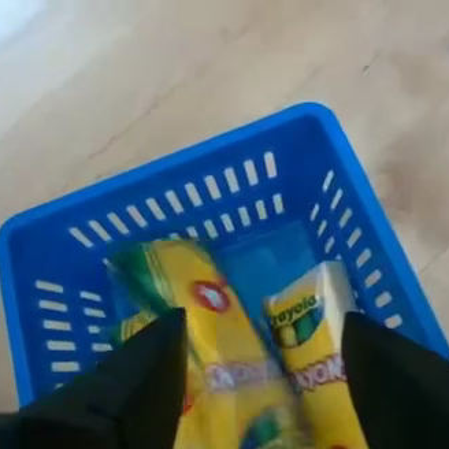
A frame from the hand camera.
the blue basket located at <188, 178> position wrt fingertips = Left 2 cm, then up 3 cm, then forward 3 cm.
